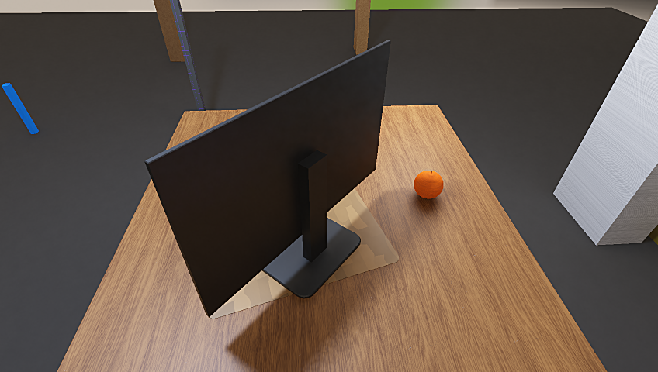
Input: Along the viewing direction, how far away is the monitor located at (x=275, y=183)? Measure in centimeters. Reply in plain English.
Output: 62.6 cm from the camera.
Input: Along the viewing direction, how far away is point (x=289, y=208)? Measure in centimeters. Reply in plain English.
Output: 69.6 cm from the camera.
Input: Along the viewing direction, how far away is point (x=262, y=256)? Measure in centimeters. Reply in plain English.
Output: 68.8 cm from the camera.
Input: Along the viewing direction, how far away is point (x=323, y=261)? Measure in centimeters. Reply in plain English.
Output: 81.7 cm from the camera.
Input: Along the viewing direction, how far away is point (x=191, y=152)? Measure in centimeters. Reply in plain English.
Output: 45.4 cm from the camera.
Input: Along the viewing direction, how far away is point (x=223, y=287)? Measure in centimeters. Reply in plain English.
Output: 62.8 cm from the camera.
